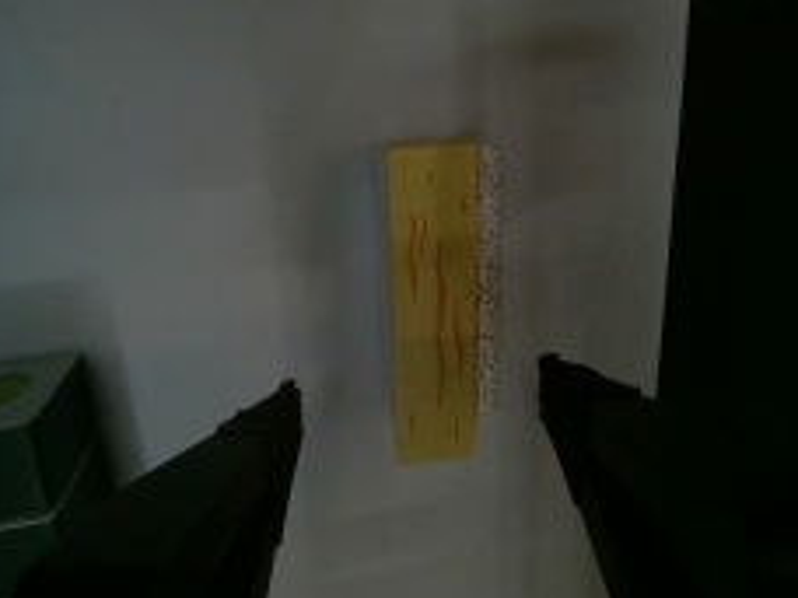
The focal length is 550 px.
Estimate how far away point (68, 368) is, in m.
0.164
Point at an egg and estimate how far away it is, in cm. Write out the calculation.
Position in the image: (439, 295)
Edge pixels: (394, 303), (477, 301)
Size in pixels = sqrt((477 - 394)^2 + (303 - 301)^2) = 83 px
Actual size: about 2.6 cm
Distance = focal length * actual size / size in pixels = 550 * 2.6 / 83 = 17.2 cm
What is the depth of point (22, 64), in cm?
15.0
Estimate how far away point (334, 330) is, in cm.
18.9
